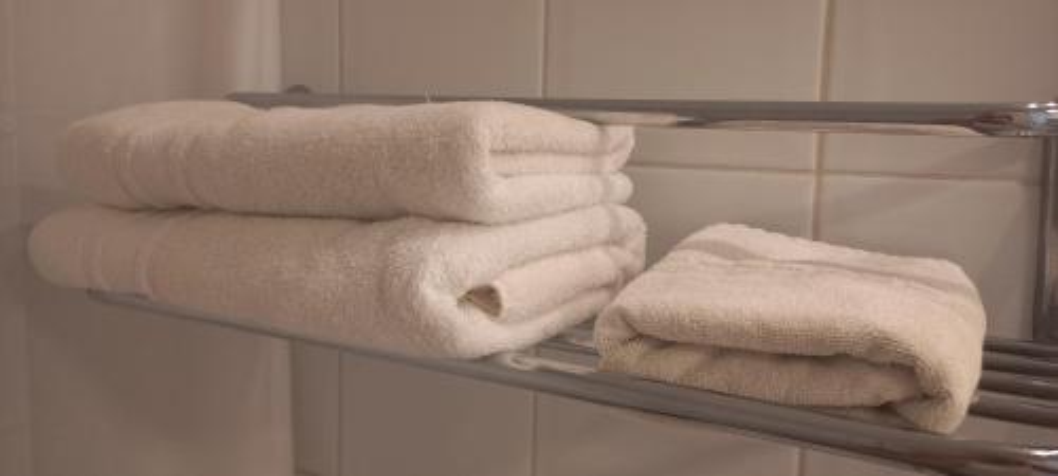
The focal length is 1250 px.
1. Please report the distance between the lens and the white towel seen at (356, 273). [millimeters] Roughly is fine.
709
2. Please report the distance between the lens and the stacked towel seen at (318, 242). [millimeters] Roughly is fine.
740
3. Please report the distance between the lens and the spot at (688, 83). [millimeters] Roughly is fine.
896
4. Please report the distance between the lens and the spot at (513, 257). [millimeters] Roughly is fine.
722
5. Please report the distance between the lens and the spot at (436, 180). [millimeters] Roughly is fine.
687
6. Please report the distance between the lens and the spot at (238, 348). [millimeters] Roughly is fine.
1085
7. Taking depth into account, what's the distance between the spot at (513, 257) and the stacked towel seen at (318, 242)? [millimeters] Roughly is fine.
117
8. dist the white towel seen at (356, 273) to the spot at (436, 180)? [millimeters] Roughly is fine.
73
